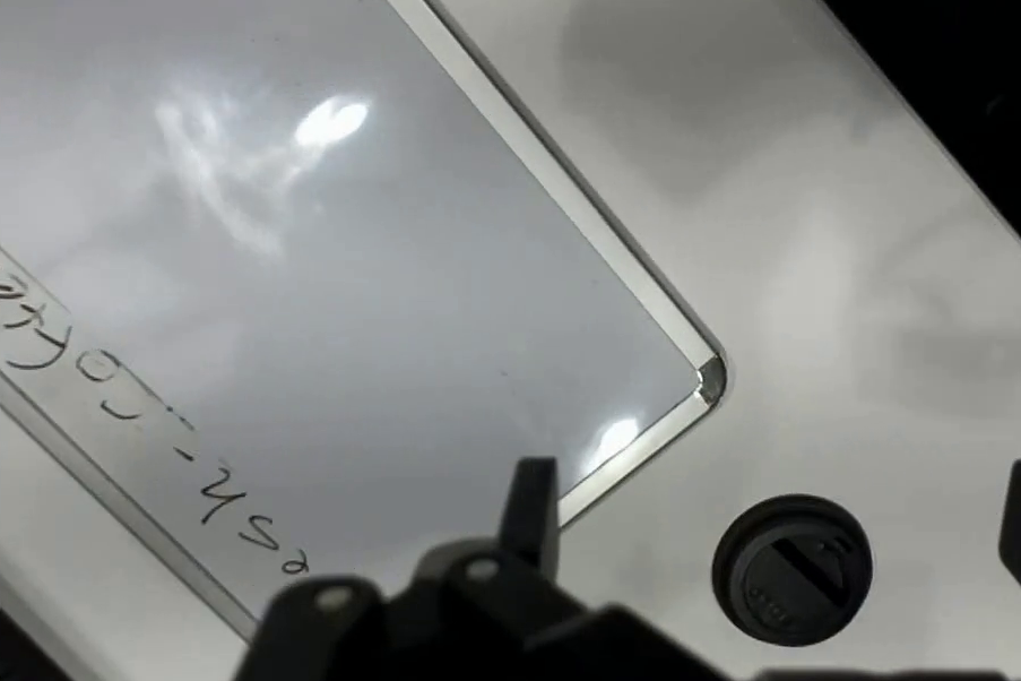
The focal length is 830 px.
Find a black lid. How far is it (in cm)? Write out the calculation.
Position in the image: (794, 555)
Endpoints: (712, 570), (872, 570)
Apparent size = 872 - 712 = 160 px
Physical size: about 8.0 cm
Depth = focal length * physical size / apparent size = 830 * 8.0 / 160 = 41.5 cm
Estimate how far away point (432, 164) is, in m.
0.38
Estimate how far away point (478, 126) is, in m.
0.37
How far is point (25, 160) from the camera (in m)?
0.38
